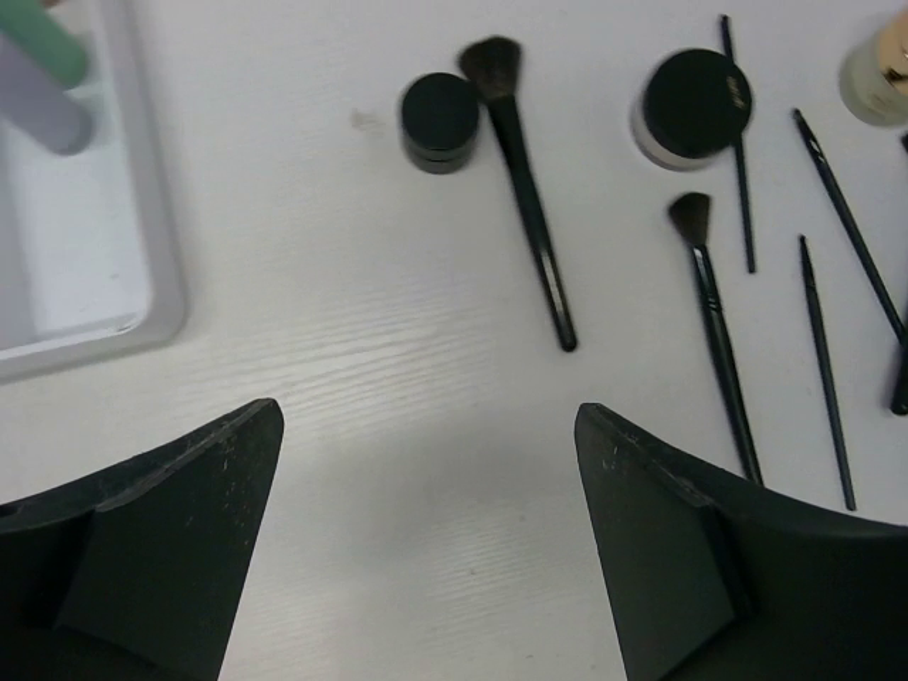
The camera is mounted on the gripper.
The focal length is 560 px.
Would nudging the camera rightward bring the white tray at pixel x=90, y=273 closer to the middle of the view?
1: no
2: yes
1: no

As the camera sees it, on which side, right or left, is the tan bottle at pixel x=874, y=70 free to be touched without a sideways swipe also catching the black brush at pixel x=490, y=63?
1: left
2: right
2: right

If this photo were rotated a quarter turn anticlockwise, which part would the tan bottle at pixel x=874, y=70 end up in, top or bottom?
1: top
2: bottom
1: top

